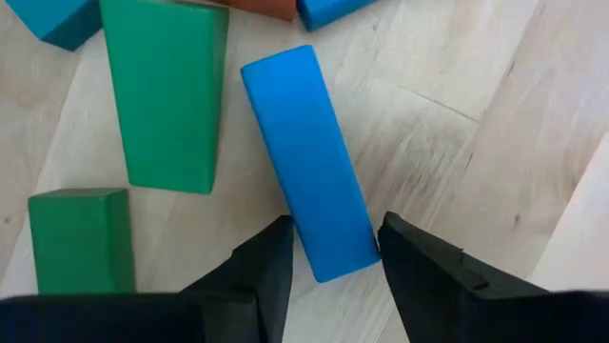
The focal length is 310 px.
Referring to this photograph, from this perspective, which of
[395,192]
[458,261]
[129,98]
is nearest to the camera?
[458,261]

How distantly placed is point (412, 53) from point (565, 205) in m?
0.085

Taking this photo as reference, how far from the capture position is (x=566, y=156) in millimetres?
118

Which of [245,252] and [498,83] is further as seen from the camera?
[498,83]

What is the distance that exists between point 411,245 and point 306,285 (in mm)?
52

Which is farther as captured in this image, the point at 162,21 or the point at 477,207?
the point at 477,207

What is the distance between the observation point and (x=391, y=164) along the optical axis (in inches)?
4.50

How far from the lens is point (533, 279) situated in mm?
123

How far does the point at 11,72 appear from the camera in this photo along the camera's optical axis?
0.103 meters

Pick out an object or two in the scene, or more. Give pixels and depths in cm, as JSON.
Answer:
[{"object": "long blue block", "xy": [309, 159], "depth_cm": 9.7}]

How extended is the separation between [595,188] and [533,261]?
0.122 ft

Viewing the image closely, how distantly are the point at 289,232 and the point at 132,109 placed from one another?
62mm

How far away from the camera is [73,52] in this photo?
0.339 ft

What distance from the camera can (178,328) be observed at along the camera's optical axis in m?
0.035

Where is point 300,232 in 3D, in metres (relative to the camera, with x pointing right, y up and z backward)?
(-0.002, -0.019, -0.102)

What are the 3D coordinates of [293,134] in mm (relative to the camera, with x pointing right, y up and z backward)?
(-4, 12, -95)

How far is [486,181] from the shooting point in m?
0.117

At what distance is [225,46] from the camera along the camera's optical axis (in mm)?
103
